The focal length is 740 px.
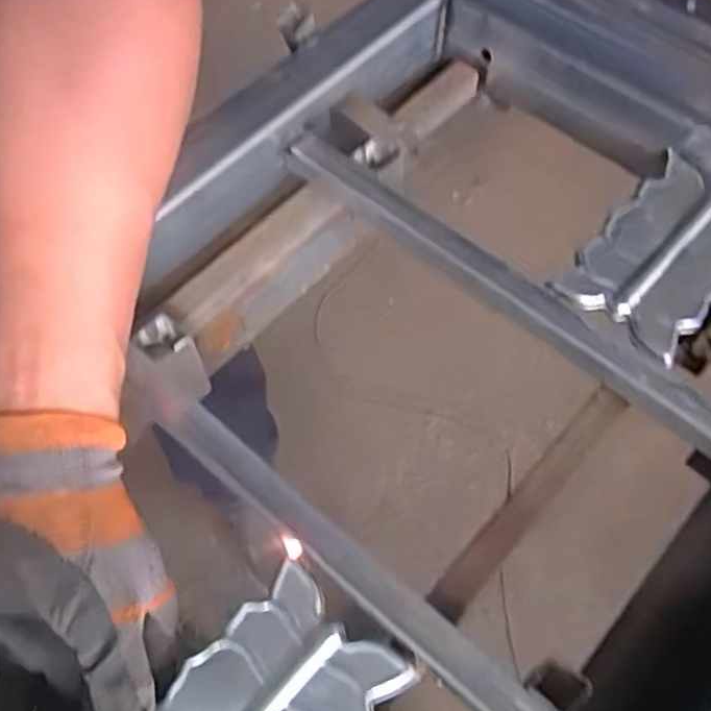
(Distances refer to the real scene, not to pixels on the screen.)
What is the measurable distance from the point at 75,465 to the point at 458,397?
3.619 ft

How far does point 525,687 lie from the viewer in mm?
317

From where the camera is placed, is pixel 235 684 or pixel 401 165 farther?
pixel 401 165

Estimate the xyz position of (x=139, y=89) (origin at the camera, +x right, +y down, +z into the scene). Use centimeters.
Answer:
(-9.7, -11.8, 33.8)

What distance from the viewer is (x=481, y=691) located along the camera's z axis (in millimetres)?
312

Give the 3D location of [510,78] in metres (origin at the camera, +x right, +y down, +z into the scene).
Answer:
(0.111, -0.197, 0.548)

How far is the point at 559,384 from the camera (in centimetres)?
131.7

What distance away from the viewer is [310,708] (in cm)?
31.5

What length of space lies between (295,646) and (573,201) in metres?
1.237

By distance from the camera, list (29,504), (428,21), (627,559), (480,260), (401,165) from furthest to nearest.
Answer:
(627,559), (428,21), (401,165), (480,260), (29,504)

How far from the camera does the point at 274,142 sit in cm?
47.6

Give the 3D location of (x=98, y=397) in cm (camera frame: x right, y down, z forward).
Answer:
(-11.4, 1.9, 32.5)

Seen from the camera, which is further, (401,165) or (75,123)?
(401,165)

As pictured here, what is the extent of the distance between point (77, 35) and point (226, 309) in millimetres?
177

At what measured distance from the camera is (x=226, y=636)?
0.329 meters

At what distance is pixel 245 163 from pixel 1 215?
16.9 centimetres

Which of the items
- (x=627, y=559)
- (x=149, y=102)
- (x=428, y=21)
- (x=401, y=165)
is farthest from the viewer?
(x=627, y=559)

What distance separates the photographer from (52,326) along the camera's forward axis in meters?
0.323

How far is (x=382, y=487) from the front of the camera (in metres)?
1.304

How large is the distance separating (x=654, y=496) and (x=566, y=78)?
71.2 centimetres

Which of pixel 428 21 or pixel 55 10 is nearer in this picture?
pixel 55 10

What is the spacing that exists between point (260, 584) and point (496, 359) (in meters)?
1.101

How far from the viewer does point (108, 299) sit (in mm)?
335
